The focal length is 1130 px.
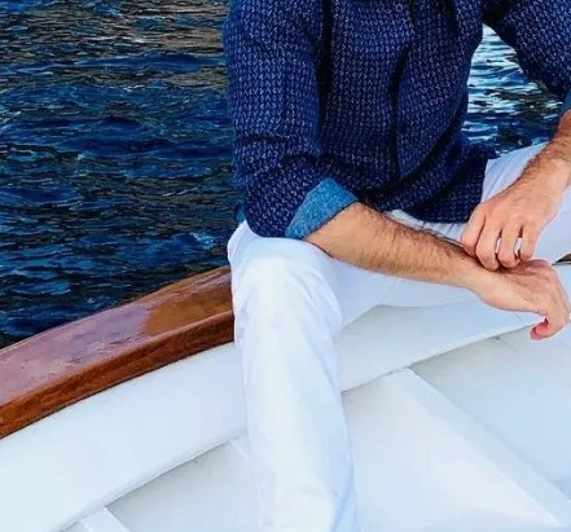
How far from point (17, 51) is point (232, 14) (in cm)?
745

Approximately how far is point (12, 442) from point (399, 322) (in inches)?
21.8

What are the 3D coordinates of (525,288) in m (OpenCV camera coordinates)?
(0.26, 0.02, 1.21)

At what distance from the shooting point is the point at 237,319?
3.66 feet

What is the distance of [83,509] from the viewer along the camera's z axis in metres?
1.21

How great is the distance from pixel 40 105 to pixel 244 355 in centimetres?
569

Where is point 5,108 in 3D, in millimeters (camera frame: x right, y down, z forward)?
(-1552, -886, 6513)

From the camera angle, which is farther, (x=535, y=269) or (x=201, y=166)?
(x=201, y=166)

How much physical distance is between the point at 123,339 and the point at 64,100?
18.2 ft

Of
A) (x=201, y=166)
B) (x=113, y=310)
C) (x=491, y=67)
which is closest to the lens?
(x=113, y=310)

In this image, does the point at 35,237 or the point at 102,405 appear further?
the point at 35,237

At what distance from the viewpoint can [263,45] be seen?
1.21 m

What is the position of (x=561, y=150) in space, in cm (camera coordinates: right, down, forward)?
(32, -13, 127)

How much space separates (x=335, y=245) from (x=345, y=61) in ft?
0.81

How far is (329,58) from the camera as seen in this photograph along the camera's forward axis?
130 centimetres

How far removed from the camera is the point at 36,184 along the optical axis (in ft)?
16.5

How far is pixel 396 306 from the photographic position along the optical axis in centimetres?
147

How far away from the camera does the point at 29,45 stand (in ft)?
28.1

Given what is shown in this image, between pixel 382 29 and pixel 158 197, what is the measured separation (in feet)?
11.7

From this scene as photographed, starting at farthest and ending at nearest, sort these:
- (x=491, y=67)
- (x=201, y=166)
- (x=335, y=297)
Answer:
(x=491, y=67)
(x=201, y=166)
(x=335, y=297)

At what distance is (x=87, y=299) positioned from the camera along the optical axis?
12.2 ft

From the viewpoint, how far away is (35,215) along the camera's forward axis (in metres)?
4.58

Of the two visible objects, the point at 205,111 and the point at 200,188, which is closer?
the point at 200,188
